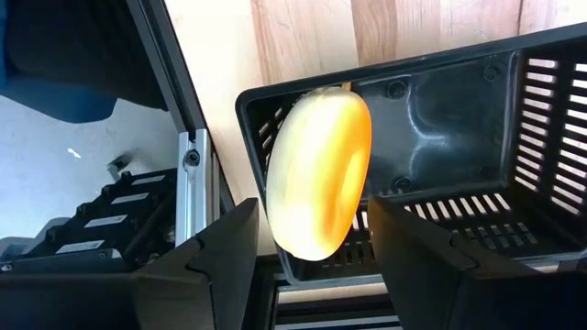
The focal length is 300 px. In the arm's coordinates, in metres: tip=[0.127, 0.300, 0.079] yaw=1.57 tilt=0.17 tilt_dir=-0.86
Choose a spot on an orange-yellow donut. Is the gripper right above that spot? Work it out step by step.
Orange-yellow donut: at (321, 170)
Going straight down, the gripper lands at: (322, 186)
Error right in the picture ~ -0.001 m
Error up in the picture ~ 0.007 m
Picture right, in the arm's axes = (cos(yaw), sin(yaw)) = (cos(1.57), sin(1.57)) = (0.001, 1.000)
Picture up, in the arm's axes = (-sin(yaw), cos(yaw)) = (-1.000, 0.001)
Move = error right * picture right + error up * picture up = -0.001 * (0.001, 1.000) + 0.007 * (-1.000, 0.001) = (-0.007, -0.001) m
Target = tip + move = (0.127, 0.300) + (-0.007, -0.001) = (0.120, 0.299) m
Distance to move = sqrt((-0.007)**2 + (-0.001)**2) = 0.007 m
Lined up (within 0.02 m)? 0.007 < 0.02, so yes
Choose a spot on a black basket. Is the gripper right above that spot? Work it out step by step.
Black basket: at (458, 137)
Going straight down, the gripper lands at: (322, 186)
Error right in the picture ~ 0.081 m
Error up in the picture ~ -0.002 m
Picture right, in the arm's axes = (cos(yaw), sin(yaw)) = (cos(1.57), sin(1.57)) = (0.001, 1.000)
Picture up, in the arm's axes = (-sin(yaw), cos(yaw)) = (-1.000, 0.001)
Move = error right * picture right + error up * picture up = 0.081 * (0.001, 1.000) + (-0.002) * (-1.000, 0.001) = (0.002, 0.081) m
Target = tip + move = (0.127, 0.300) + (0.002, 0.081) = (0.129, 0.381) m
Distance to move = sqrt(0.002**2 + 0.081**2) = 0.081 m
Lined up (within 0.02 m)? 0.081 >= 0.02, so no
